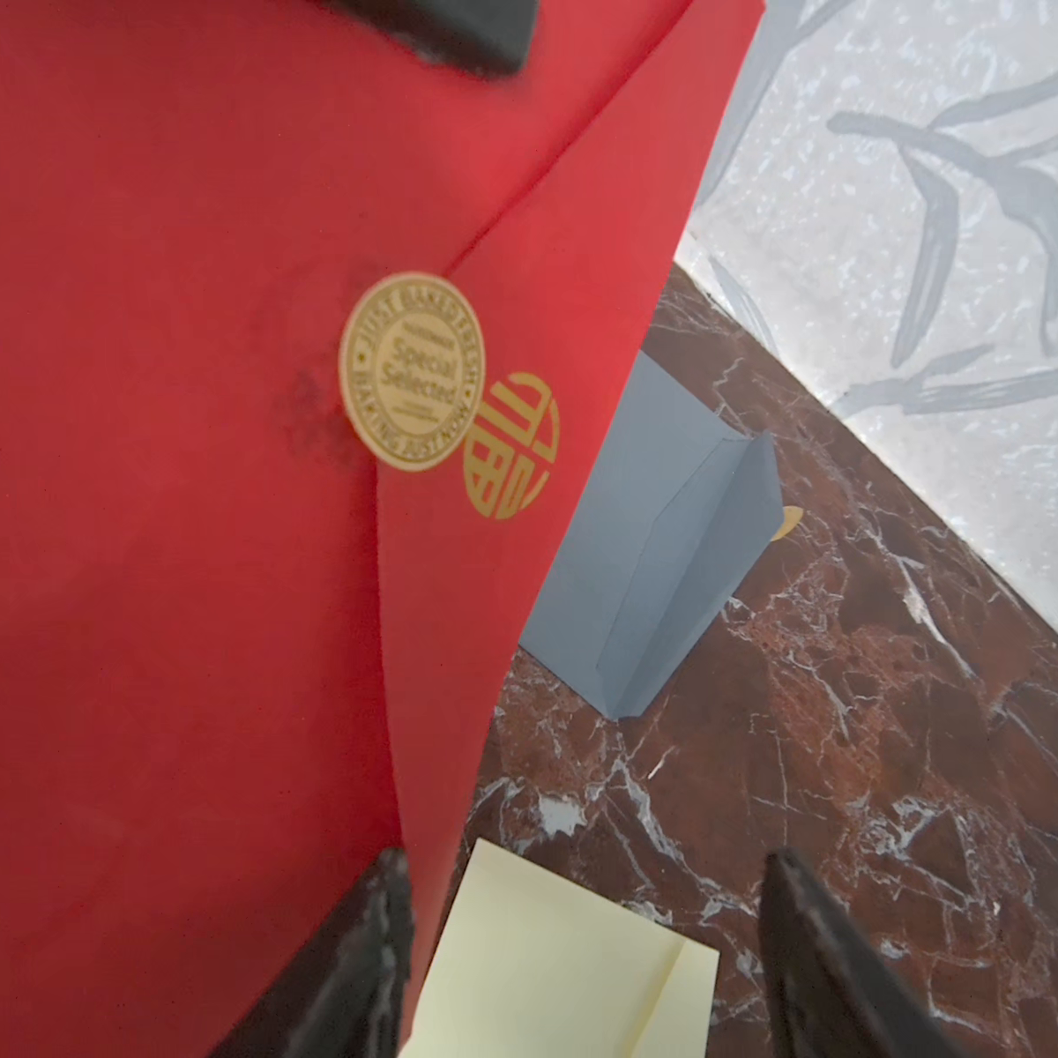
Question: The seal width?
Answer: I'd say 0.8 inches.

